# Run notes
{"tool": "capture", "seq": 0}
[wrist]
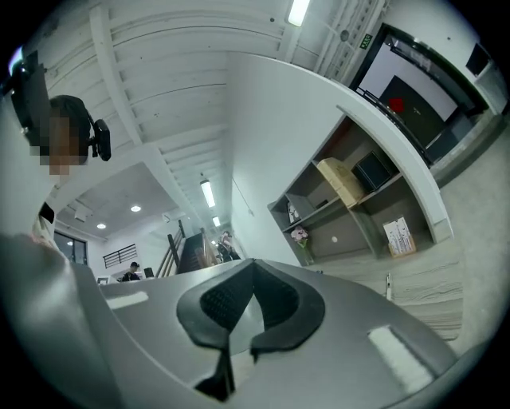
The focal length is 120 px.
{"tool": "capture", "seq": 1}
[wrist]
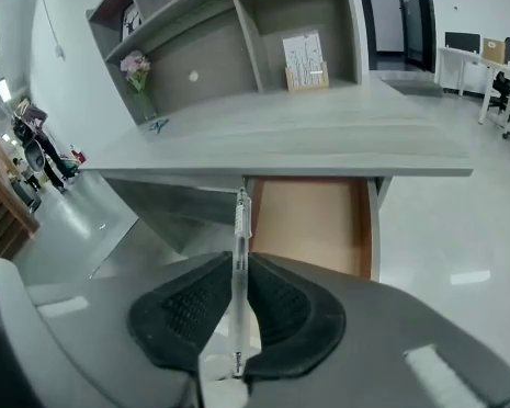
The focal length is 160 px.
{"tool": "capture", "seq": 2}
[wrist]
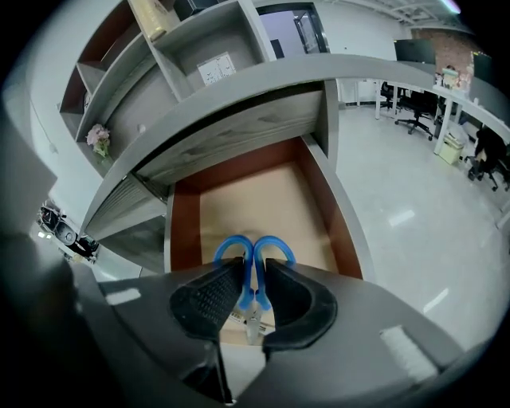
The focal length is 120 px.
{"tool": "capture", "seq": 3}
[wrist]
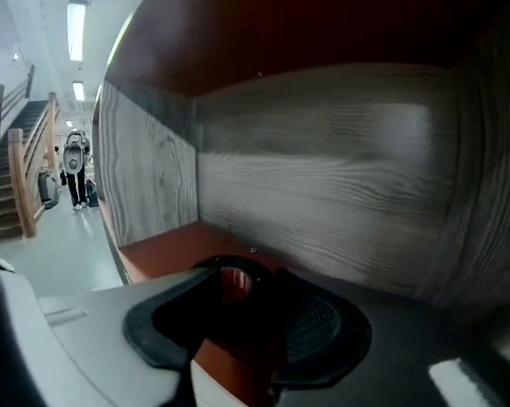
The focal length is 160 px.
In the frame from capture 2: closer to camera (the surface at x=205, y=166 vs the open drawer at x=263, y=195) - The surface at x=205, y=166.
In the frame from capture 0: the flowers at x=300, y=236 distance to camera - 3 feet.
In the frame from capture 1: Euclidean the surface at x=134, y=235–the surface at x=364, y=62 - 4 feet.
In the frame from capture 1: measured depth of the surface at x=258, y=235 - 1 foot.
